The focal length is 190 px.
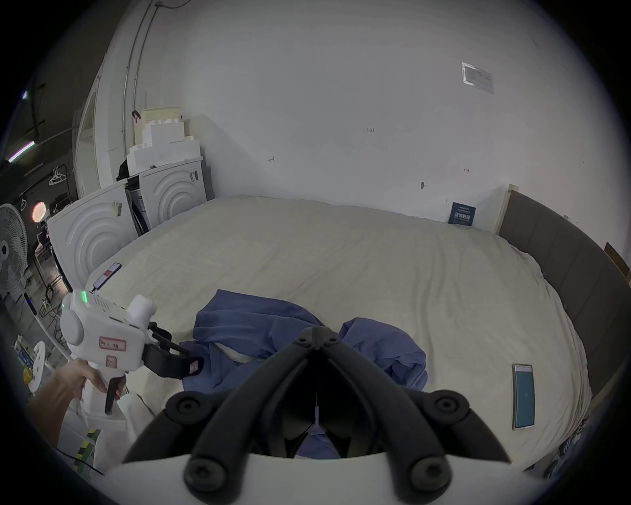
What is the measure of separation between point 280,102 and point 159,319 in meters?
1.299

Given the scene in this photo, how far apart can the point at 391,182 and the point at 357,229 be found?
0.486 metres

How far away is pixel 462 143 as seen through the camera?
73.1 cm

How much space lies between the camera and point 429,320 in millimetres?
355

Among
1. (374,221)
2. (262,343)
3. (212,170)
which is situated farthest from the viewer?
(212,170)

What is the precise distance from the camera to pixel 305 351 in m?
0.083

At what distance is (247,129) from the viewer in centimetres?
109.3

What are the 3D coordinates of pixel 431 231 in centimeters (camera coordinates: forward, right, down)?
(76.0, 54.3, -9.7)

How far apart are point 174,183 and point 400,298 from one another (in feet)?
4.760

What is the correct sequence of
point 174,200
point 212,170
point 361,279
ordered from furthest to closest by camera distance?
point 212,170
point 174,200
point 361,279

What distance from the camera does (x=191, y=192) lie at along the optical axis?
3.840 feet

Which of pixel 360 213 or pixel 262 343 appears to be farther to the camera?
pixel 360 213

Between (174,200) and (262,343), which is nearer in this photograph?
(262,343)

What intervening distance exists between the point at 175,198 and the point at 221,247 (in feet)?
2.796

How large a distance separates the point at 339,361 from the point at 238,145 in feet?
4.931

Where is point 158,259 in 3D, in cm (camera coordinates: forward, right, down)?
(55.0, -59.8, 2.7)

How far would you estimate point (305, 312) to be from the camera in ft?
1.258

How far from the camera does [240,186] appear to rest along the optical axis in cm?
133.6

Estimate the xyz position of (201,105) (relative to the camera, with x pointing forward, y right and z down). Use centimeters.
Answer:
(105.5, -95.8, -124.2)

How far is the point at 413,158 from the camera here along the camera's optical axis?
89.1cm

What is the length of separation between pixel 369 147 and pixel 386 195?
0.305 metres

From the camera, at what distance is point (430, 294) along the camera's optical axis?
1.383 feet

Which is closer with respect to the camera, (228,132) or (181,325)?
(181,325)
